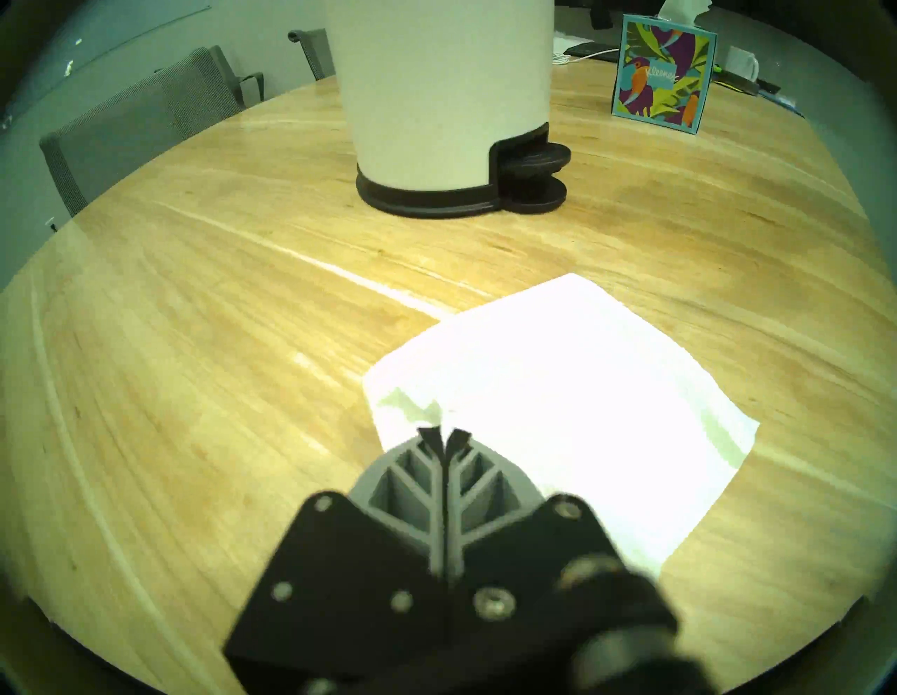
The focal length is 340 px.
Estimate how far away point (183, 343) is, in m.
0.199
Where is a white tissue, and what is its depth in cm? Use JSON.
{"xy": [555, 377], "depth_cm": 15.4}
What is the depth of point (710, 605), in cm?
9.4
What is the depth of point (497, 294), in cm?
20.1
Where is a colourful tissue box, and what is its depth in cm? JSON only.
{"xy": [664, 68], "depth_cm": 32.8}
